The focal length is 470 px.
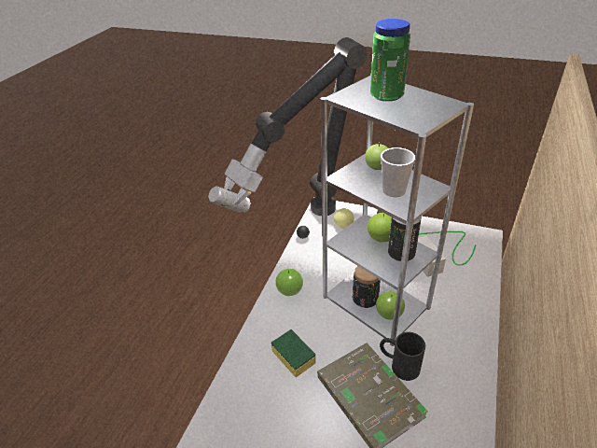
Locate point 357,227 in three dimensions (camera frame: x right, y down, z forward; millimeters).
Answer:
(155, 9, 1220)

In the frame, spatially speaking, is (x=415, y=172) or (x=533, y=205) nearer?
(x=415, y=172)

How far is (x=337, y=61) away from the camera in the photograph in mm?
1296

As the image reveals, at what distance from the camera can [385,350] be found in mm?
1125

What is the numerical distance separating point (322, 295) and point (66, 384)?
1.528 metres

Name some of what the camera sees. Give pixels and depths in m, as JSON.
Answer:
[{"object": "jar", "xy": [365, 288], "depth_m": 1.205}, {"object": "can", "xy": [228, 200], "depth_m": 1.389}, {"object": "book", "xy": [371, 396], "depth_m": 1.042}, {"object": "cup", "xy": [395, 173], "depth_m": 0.943}]

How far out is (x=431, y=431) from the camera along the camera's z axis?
3.285 ft

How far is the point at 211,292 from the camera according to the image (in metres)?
2.569

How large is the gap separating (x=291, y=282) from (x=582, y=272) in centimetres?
71.9

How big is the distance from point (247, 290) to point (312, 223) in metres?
1.125

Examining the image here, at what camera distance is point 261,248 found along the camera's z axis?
282.8 cm

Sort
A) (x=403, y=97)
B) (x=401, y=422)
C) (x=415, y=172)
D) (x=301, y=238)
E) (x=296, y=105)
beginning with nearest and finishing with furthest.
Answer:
(x=415, y=172), (x=403, y=97), (x=401, y=422), (x=296, y=105), (x=301, y=238)

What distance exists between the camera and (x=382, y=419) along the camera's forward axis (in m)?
0.999

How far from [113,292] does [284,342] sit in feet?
5.785

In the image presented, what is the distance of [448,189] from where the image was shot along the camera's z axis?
1006 mm

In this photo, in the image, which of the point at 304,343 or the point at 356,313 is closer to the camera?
the point at 304,343

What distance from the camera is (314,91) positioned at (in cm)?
132.7

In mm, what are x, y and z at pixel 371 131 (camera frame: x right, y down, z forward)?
(173, -219, 1097)
